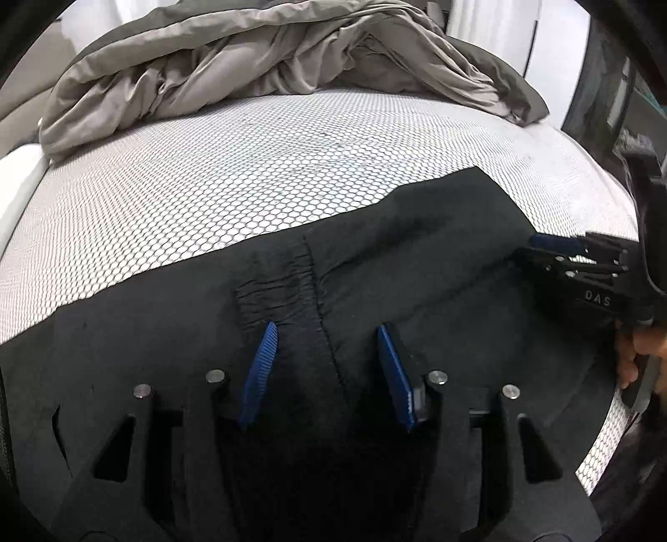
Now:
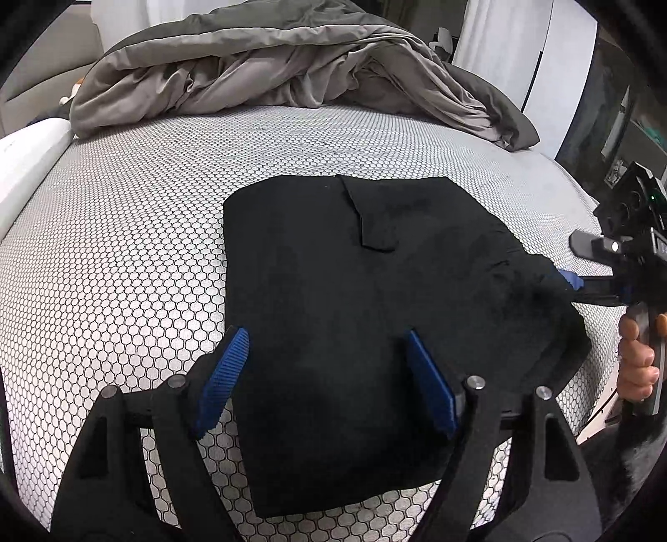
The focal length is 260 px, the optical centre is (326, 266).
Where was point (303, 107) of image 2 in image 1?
[295, 94]
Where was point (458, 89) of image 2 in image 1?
[463, 62]
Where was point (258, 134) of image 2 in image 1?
[245, 132]
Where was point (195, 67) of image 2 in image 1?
[166, 64]
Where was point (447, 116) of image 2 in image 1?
[455, 92]
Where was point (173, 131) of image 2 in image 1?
[147, 140]
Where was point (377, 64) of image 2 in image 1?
[374, 40]
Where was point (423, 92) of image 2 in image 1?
[428, 67]
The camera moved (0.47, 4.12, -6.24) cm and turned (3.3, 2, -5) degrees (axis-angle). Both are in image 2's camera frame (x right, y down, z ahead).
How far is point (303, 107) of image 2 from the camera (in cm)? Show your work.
Match in image 1: (295, 94)
Lens distortion: too large to triangulate
Depth ≈ 53.6 cm
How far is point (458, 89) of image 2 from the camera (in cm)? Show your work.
Match in image 1: (463, 62)
Lens distortion: too large to triangulate
Depth ≈ 55.5 cm
